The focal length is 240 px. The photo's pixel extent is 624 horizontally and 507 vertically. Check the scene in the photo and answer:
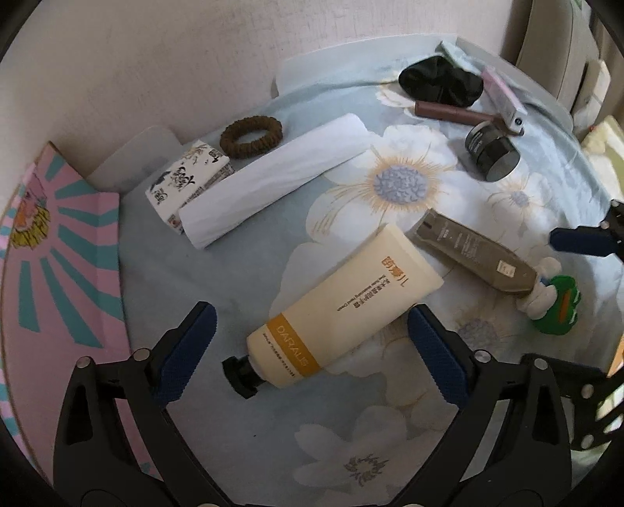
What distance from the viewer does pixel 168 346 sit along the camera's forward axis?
0.07 meters

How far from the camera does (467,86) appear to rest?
0.492 feet

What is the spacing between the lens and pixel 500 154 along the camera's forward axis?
0.393ft

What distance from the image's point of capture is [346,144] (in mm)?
157

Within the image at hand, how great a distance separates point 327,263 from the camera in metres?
0.14

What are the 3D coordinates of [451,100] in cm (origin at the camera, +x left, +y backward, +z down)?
(-13.8, -16.7, -15.3)

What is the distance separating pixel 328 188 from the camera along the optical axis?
0.536ft

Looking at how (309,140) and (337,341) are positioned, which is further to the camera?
(309,140)

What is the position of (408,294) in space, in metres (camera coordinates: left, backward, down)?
(-0.048, -0.111, 0.019)

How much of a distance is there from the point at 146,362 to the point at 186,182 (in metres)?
0.13

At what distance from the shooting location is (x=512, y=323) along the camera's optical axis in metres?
0.11

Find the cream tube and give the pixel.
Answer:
(343, 307)

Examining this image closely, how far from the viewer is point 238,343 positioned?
5.30 inches

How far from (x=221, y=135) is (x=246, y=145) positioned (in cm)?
3.4

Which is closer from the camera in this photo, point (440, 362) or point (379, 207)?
point (440, 362)

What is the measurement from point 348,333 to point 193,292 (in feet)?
0.35

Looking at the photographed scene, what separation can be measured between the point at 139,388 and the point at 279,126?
0.656 feet
